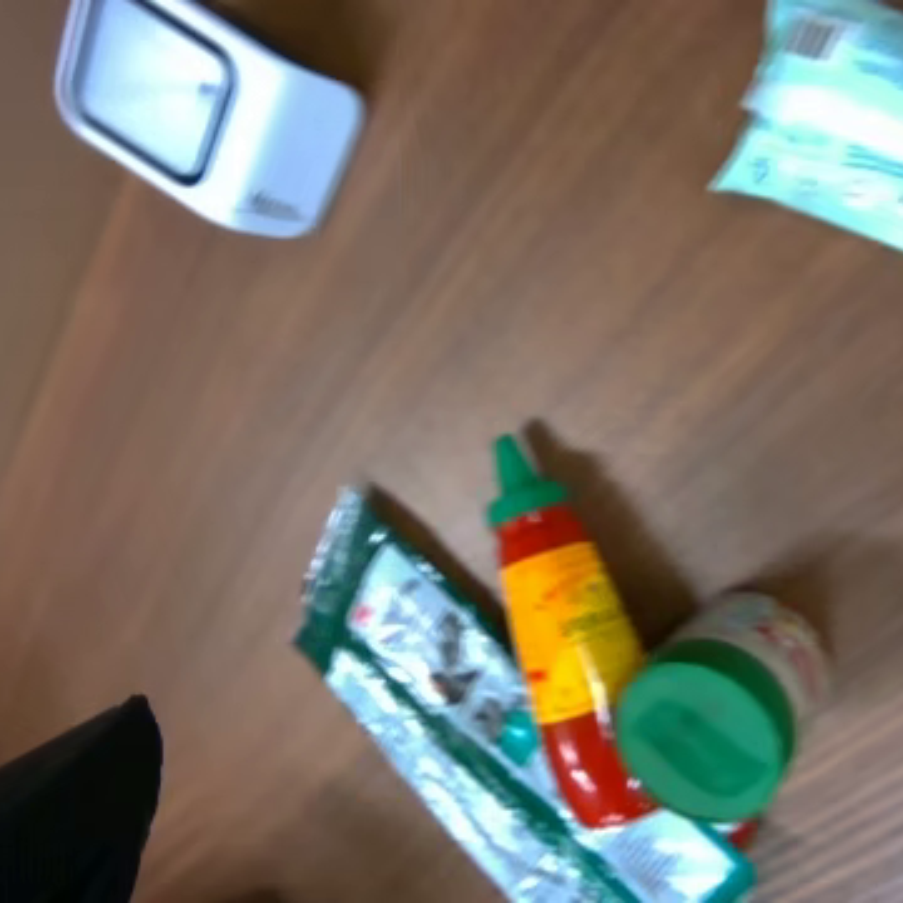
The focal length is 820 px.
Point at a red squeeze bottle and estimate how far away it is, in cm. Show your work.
Location: (575, 640)
Edge pixels: (523, 454), (626, 821)
Size in the image = sqrt((626 - 523)^2 + (821 - 454)^2) = 381 px
Actual size: about 17.0 cm
Distance = focal length * actual size / size in the image = 820 * 17.0 / 381 = 36.6 cm
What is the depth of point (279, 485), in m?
0.51
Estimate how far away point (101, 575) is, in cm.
63.4
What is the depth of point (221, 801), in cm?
60.7
